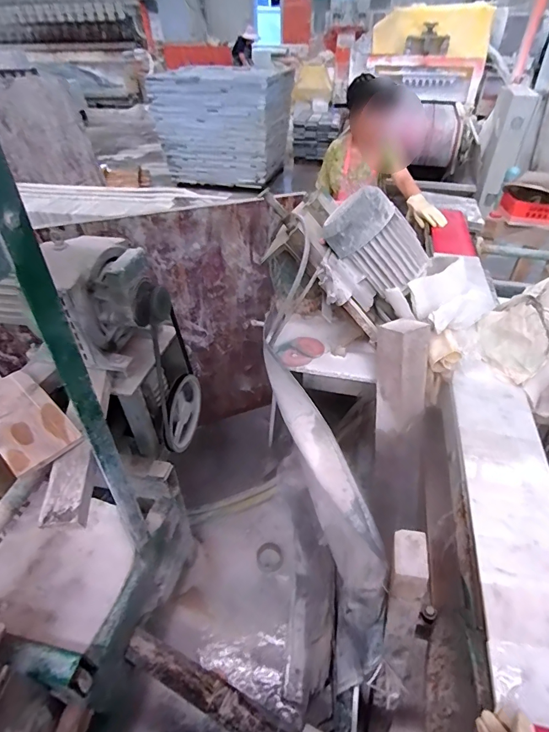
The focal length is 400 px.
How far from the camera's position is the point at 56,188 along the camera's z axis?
168.2 cm

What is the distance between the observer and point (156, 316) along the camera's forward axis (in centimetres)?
87.8

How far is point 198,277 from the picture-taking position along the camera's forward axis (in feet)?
4.162

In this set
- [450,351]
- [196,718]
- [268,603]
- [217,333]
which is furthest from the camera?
[217,333]

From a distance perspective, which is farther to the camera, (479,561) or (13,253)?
(479,561)

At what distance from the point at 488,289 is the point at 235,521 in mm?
1129

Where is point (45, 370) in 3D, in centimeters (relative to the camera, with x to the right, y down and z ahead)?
(-51.1, 1.0, 91.0)

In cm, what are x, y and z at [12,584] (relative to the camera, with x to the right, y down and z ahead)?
(-57.8, 48.3, 88.9)

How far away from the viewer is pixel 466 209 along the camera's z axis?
196.0 centimetres

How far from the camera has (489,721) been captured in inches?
17.35

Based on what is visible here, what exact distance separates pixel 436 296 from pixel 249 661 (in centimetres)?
111.5

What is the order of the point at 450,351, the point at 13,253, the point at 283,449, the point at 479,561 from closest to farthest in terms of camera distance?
the point at 13,253, the point at 479,561, the point at 450,351, the point at 283,449

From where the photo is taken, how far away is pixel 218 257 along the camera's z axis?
1248mm

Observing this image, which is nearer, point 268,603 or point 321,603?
point 321,603

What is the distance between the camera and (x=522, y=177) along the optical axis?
1.836 meters

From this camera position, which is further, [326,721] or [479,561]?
[326,721]

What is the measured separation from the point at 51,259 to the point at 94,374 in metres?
0.246

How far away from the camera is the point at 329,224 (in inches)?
35.01

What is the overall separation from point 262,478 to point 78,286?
42.29 inches

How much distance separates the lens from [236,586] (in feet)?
4.204

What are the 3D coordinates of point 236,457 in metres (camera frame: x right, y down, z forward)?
(-0.159, 0.380, 1.673)

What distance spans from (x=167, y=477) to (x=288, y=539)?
1.908ft

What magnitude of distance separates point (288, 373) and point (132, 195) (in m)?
1.115
